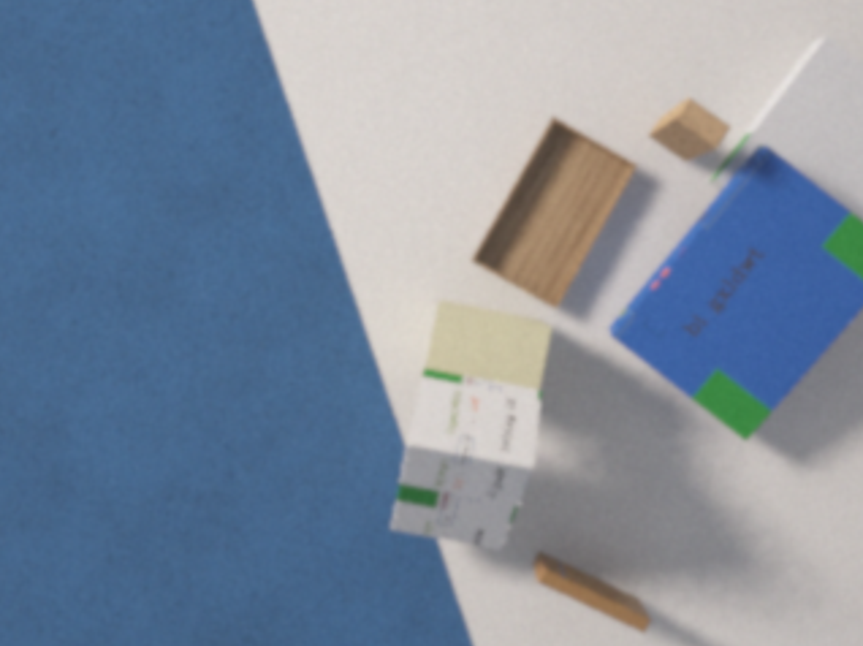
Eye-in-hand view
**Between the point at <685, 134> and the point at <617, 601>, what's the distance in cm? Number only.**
23

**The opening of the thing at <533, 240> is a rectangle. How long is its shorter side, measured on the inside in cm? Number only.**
5

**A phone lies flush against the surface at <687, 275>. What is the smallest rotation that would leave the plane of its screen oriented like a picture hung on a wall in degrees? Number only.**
78

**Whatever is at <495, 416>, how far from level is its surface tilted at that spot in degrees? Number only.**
43

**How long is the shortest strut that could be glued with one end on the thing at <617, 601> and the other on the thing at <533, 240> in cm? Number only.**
12

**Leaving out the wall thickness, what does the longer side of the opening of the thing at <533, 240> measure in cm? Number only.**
8

